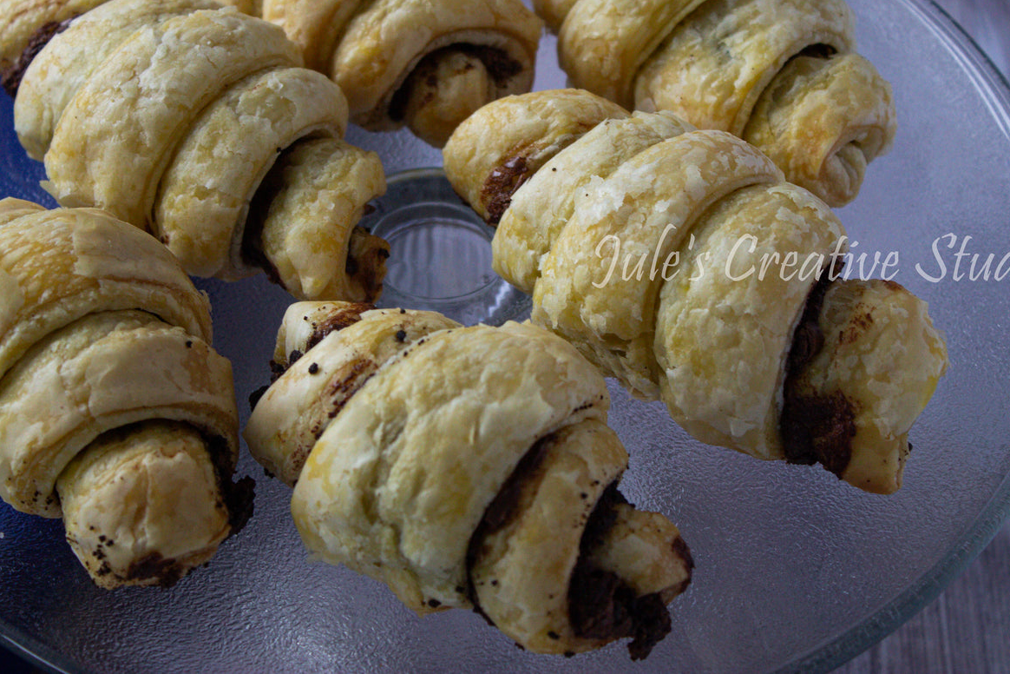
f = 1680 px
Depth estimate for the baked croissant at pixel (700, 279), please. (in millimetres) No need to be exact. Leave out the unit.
347
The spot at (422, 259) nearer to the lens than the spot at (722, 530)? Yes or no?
No
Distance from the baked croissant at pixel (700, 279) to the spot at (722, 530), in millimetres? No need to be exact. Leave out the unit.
65
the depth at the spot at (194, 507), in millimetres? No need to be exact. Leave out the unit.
333
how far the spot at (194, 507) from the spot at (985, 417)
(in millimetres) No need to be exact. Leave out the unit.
180
